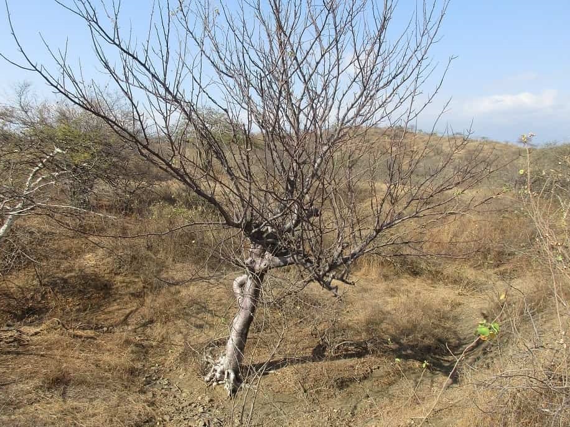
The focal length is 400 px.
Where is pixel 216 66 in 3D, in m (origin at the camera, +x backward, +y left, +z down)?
(-3.43, 0.58, -1.24)

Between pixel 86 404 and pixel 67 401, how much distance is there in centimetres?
20

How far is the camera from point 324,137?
151 inches

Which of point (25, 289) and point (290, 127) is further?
point (25, 289)

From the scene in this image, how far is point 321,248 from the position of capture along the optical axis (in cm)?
369

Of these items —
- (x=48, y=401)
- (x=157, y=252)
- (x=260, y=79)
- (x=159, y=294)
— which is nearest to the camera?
(x=260, y=79)

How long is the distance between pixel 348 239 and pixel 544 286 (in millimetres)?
4314

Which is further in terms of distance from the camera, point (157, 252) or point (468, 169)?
point (157, 252)

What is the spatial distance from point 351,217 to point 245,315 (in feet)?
5.15

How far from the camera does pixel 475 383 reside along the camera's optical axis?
3602 mm

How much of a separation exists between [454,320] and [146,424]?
196 inches

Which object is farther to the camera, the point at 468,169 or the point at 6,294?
the point at 6,294

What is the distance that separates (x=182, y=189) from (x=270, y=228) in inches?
309

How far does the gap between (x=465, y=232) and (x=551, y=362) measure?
7029 millimetres

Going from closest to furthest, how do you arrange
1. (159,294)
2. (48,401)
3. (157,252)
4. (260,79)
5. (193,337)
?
(260,79) < (48,401) < (193,337) < (159,294) < (157,252)

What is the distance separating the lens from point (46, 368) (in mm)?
4392

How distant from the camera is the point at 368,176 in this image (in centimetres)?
443

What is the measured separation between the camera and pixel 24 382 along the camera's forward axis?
408 centimetres

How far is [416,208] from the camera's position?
383 centimetres

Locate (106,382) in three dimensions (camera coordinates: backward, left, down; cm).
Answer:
(-435, 192, 183)

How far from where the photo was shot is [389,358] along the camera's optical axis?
5305mm

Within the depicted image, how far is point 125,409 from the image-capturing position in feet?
12.8

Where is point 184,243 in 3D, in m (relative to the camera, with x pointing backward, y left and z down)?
(-8.54, 2.12, 0.63)
